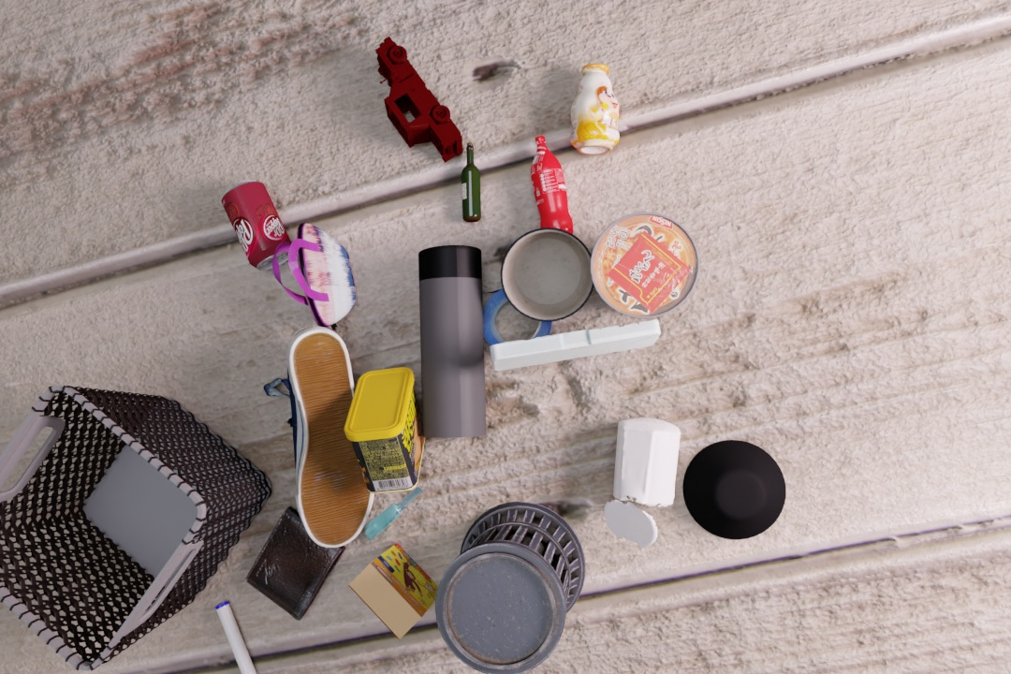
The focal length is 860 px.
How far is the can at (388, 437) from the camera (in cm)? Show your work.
Edge pixels: (374, 370), (391, 491)
True span ≈ 15.4 cm
Apparent span = √((391 − 374)² + (491 − 370)²) = 122 px
Distance = focal length × true span / apparent span = 860 × 15.4 / 122 = 108.6 cm
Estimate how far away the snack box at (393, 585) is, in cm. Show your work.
Edge pixels: (370, 562), (422, 617)
True span ≈ 9.5 cm
Apparent span = √((422 − 370)² + (617 − 562)²) = 76 px
Distance = focal length × true span / apparent span = 860 × 9.5 / 76 = 107.5 cm
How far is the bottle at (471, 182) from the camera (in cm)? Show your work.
Edge pixels: (468, 143), (472, 222)
True span ≈ 10.5 cm
Apparent span = √((472 − 468)² + (222 − 143)²) = 79 px
Distance = focal length × true span / apparent span = 860 × 10.5 / 79 = 114.3 cm
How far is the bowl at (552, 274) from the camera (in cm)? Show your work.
Edge pixels: (546, 228), (546, 320)
True span ≈ 11.6 cm
Apparent span = 320 − 228 = 92 px
Distance = focal length × true span / apparent span = 860 × 11.6 / 92 = 108.4 cm
